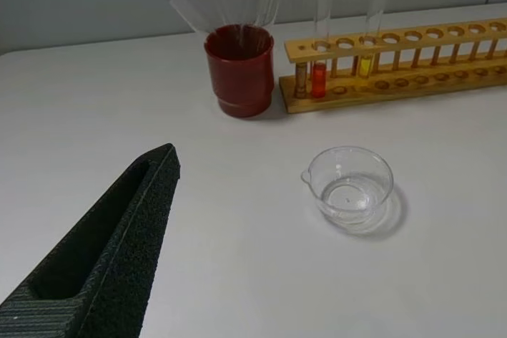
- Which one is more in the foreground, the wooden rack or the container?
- The container.
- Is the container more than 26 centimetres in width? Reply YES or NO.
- NO.
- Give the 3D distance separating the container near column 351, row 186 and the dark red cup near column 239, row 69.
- 18.2 centimetres.
